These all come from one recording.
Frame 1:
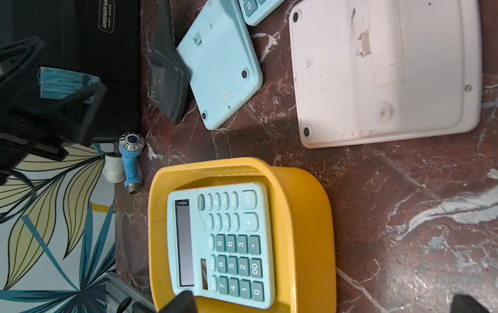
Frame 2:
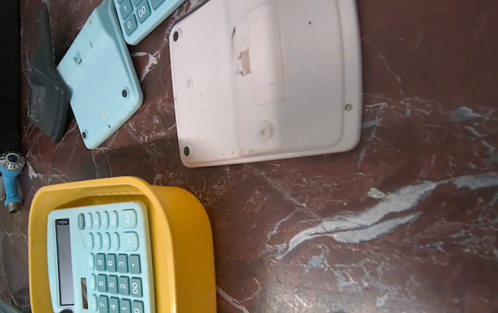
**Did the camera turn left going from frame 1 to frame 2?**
No.

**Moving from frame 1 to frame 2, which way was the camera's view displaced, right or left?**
Right.

